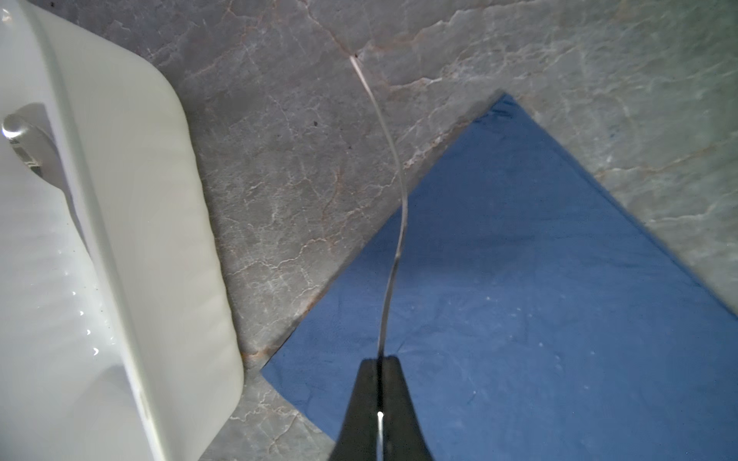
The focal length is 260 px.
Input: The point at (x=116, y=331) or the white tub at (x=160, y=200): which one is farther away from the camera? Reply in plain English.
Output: It would be the white tub at (x=160, y=200).
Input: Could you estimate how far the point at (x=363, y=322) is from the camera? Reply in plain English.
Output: It's roughly 0.147m from the lens.
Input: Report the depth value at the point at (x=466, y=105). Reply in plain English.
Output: It's 0.119m away.
